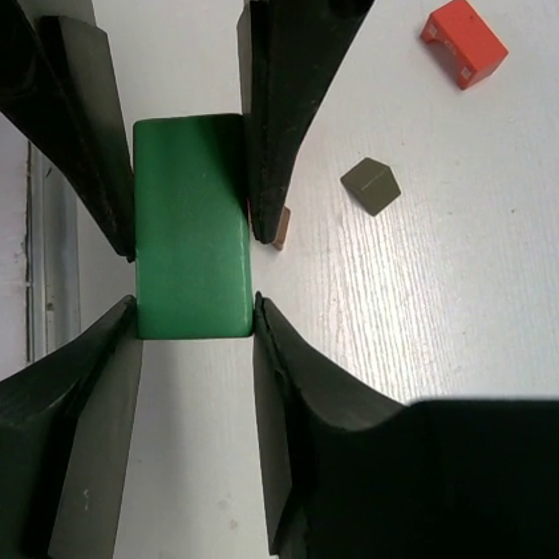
Query: Which side of the image has the green slab at (x=193, y=239) in it, left or right? Format: JSON
Result: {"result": "left"}
Query: If something struck the green slab at (x=193, y=239) on its right as seen in the photo, would the green slab at (x=193, y=239) move toward the middle or the edge of the frame? Format: JSON
Result: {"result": "the edge"}
Query: Does the orange cube at (x=453, y=24) miss out on being the less distant of it and the green slab at (x=193, y=239) from the lens? Format: JSON
Result: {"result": "yes"}
